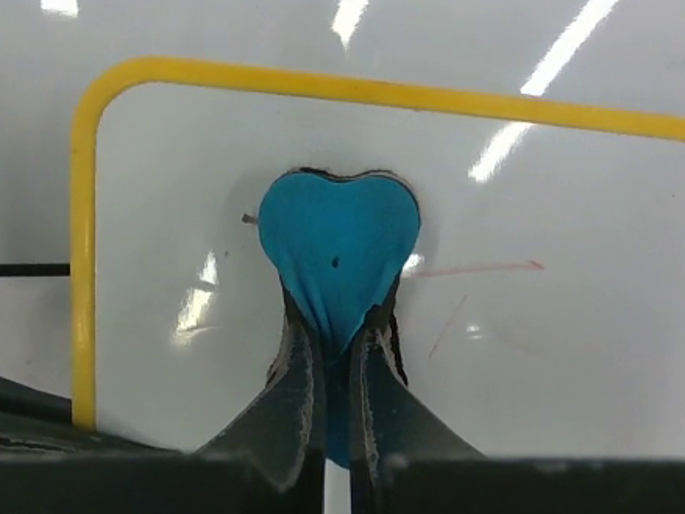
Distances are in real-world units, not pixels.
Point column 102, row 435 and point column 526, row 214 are 0.129 meters apart.
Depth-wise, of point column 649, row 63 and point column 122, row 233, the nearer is point column 122, row 233.
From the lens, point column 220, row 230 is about 0.162 meters away.
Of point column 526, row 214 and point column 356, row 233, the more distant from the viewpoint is point column 526, row 214.
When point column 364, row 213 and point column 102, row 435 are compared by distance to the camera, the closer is point column 364, row 213.
